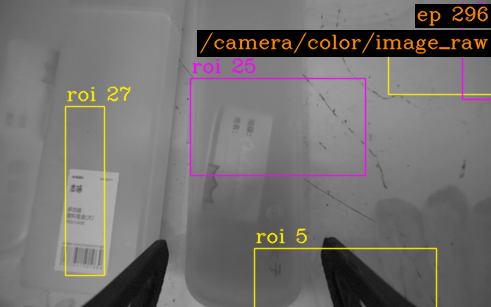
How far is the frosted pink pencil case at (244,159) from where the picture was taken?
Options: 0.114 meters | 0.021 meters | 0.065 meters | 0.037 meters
0.114 meters
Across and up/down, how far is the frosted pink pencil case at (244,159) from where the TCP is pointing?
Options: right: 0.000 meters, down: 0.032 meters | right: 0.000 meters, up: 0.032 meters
right: 0.000 meters, up: 0.032 meters
